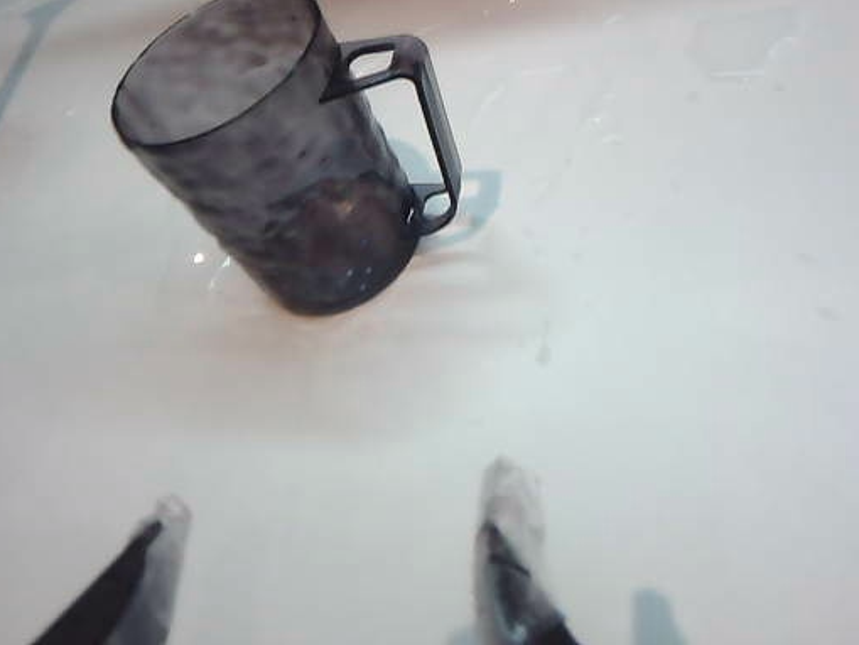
| Euclidean distance to the cup at (260, 156) from fingertips | 15.6 cm |
